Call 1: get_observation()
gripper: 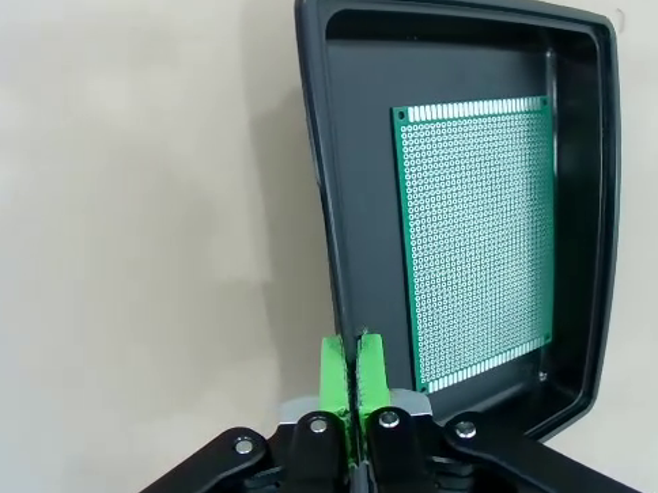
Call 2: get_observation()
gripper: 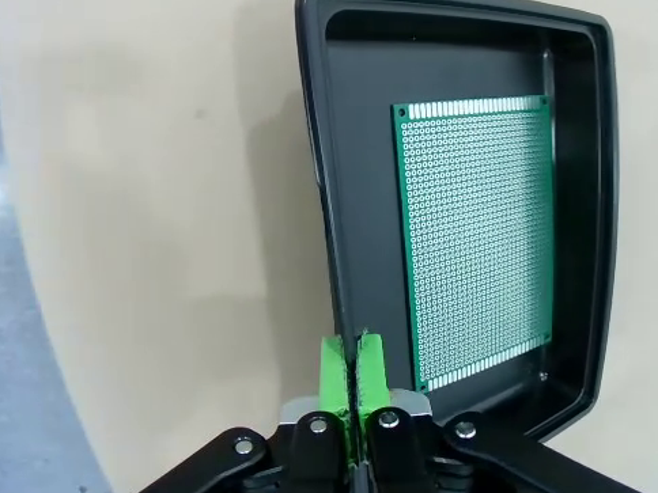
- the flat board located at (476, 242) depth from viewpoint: 18.0 cm
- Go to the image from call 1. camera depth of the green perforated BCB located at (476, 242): 17.7 cm
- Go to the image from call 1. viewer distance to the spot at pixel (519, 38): 16.1 cm
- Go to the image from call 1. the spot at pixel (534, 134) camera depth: 17.6 cm
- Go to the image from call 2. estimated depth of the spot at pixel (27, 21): 14.1 cm
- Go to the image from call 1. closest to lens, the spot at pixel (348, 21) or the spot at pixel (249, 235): The spot at pixel (348, 21)
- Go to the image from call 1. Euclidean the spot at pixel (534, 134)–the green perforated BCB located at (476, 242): 4.9 cm
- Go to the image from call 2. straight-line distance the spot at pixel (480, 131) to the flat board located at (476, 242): 4.2 cm
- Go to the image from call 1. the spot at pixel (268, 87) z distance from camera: 17.0 cm
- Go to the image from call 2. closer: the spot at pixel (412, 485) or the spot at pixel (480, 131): The spot at pixel (412, 485)
